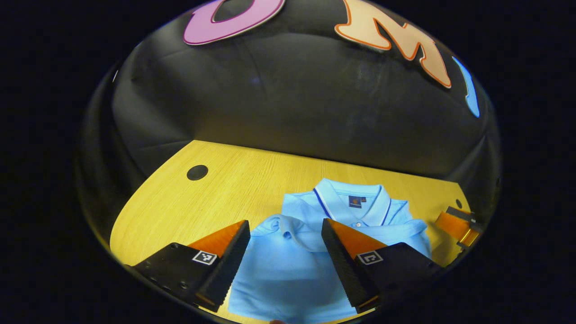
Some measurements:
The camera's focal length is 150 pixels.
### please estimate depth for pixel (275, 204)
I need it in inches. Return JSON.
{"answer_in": 9.7}

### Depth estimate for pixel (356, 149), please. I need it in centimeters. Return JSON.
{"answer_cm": 31.0}

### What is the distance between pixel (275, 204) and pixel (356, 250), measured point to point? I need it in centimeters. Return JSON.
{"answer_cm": 18.3}

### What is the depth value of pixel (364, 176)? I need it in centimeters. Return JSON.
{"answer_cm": 32.4}

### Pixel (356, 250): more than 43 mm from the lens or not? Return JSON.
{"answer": true}

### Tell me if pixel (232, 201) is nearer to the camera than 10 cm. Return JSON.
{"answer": false}

